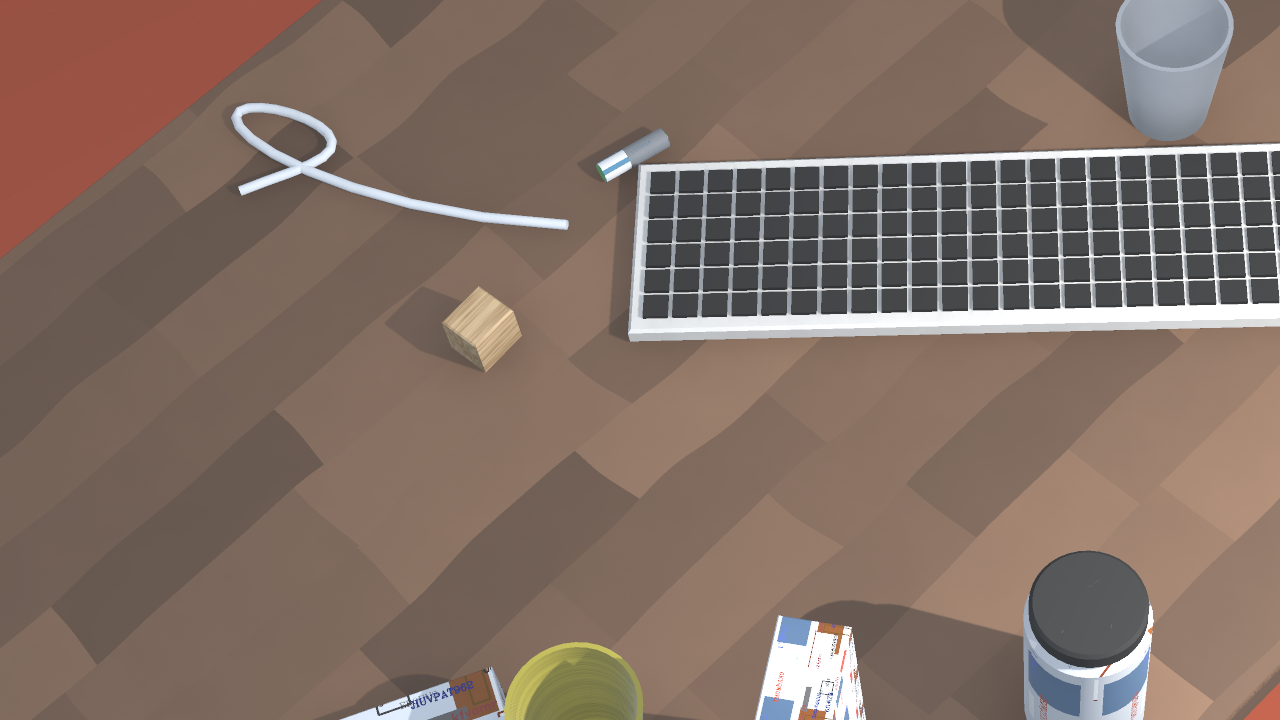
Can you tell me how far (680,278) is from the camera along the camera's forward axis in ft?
5.223

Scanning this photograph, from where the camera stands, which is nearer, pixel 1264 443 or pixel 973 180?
pixel 1264 443

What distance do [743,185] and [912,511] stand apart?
25.5cm

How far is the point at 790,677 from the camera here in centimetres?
128.3

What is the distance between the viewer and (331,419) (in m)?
1.595

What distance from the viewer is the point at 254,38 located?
2.592 m

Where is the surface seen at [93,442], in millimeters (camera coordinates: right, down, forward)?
(-355, 54, 1611)

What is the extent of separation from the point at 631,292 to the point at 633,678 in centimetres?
30.5

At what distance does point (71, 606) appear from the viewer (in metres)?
1.553

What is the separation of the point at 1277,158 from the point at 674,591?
0.474 metres

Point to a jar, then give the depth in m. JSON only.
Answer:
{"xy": [1086, 640], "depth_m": 1.292}

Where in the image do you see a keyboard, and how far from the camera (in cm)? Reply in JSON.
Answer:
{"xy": [958, 244], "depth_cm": 157.6}

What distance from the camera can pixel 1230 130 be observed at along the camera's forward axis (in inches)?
63.43

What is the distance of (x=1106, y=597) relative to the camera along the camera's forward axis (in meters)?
1.302

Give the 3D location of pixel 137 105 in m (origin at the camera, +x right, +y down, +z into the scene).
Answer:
(-0.521, -0.264, 2.569)

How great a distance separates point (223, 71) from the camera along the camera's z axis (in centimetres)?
257.6

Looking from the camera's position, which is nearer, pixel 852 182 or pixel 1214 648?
pixel 1214 648

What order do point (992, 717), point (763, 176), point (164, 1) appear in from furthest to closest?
point (164, 1) → point (763, 176) → point (992, 717)

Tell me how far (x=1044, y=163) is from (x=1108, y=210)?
0.054m
